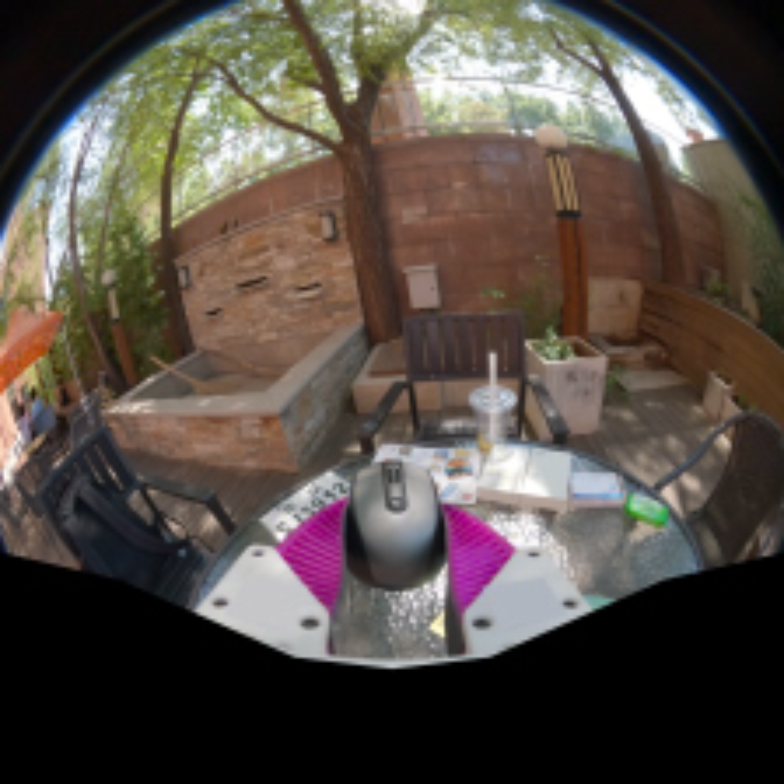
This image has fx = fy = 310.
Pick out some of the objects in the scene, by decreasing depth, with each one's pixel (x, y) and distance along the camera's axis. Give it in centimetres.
- white utility box: [425, 292], 309.4 cm
- white stone planter: [575, 386], 153.8 cm
- wooden lamp post: [561, 180], 145.5 cm
- black metal chair: [439, 348], 119.6 cm
- clear plastic cup: [491, 407], 52.3 cm
- open book: [533, 477], 44.7 cm

